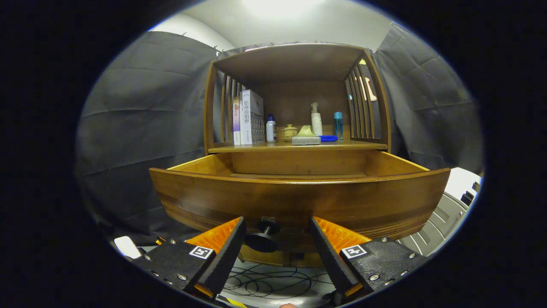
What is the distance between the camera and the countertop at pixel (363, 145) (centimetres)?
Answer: 32.1 cm
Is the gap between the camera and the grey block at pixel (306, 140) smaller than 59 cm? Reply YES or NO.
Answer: YES
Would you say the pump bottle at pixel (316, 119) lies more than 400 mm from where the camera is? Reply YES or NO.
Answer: YES
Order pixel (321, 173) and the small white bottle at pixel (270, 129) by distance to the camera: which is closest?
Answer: pixel (321, 173)
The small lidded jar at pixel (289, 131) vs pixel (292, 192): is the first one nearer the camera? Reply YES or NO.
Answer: NO
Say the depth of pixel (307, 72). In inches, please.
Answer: 20.1 in
